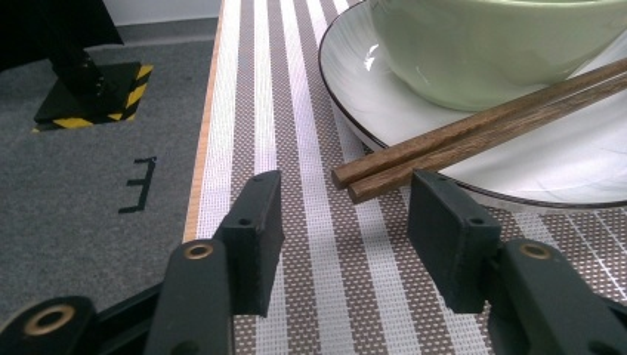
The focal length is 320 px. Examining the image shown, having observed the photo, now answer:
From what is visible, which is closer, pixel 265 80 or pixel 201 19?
pixel 265 80

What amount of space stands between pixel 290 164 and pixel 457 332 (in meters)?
0.10

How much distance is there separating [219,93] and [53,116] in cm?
123.7

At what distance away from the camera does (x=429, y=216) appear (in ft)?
0.27

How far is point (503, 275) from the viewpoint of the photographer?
6.4 cm

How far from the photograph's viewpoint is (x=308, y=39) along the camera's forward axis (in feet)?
0.78

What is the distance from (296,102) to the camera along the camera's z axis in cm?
19.2

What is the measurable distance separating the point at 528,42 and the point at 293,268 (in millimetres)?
121

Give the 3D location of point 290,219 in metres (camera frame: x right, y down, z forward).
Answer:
(-0.010, 0.019, 0.142)

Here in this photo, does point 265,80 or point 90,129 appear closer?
point 265,80

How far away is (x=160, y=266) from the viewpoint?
0.77 meters

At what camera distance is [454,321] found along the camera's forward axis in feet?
0.38

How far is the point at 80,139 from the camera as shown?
1.05 meters

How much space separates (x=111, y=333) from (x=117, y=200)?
3.222ft

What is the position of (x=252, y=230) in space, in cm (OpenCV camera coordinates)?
(-1.3, 1.1, 6.9)

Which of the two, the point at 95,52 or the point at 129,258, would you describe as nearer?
the point at 129,258

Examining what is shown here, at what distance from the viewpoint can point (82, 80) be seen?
1.11 metres
